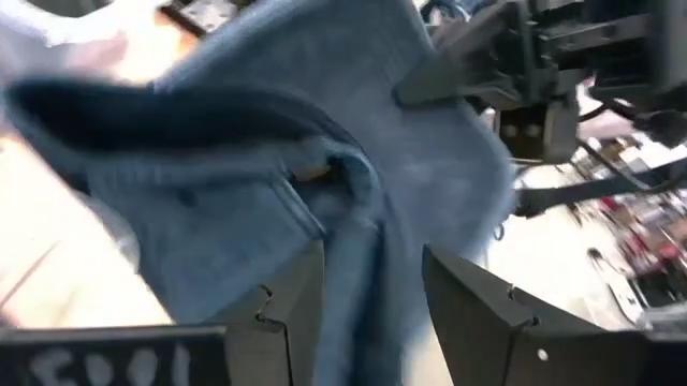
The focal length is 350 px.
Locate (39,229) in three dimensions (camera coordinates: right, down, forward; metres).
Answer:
(-0.256, 0.029, 0.286)

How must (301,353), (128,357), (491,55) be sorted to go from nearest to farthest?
(128,357) → (301,353) → (491,55)

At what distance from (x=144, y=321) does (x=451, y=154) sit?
0.954 feet

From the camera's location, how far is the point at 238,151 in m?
0.189

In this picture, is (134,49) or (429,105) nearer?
(429,105)

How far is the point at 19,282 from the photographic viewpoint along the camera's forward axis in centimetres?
26.1

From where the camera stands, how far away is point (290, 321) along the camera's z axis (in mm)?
61

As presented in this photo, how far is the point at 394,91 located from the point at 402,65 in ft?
0.050

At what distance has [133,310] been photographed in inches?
11.81

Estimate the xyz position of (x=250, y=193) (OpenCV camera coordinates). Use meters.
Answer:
(-0.052, -0.001, 0.189)

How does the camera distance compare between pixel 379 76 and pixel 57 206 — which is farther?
pixel 57 206

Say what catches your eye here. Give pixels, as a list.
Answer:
- hat [360, 267]

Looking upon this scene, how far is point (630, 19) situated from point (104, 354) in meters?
0.216

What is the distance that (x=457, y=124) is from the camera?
20.4 cm

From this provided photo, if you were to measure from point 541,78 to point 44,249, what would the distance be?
38.3 centimetres

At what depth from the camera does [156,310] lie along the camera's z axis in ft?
1.028

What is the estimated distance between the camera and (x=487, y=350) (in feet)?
0.226

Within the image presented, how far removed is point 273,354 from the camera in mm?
51
